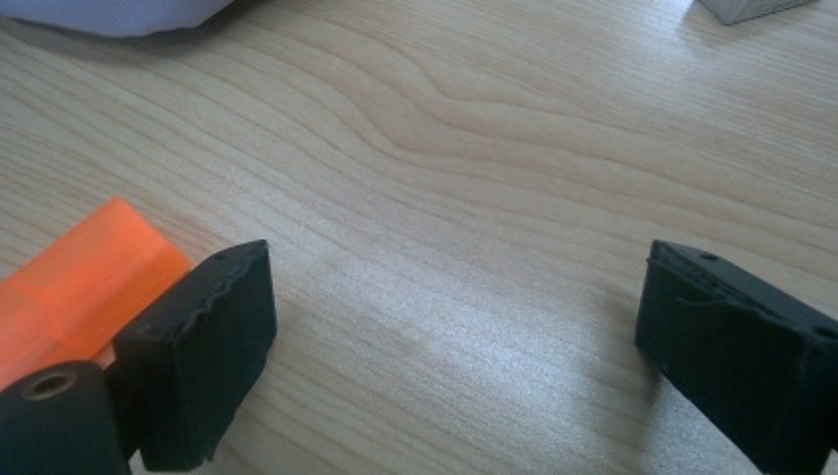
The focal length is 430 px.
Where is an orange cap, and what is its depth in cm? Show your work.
Pixel: (105, 270)
Edge pixels: (41, 253), (108, 342)
Span in pixels = √((108 − 41)² + (342 − 253)²) = 111 px
Real span ≈ 2.5 cm
Depth = focal length × real span / span in pixels = 430 × 2.5 / 111 = 9.7 cm
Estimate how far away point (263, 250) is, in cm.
8.3
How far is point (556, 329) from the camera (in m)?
0.100
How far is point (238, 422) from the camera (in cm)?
9.1
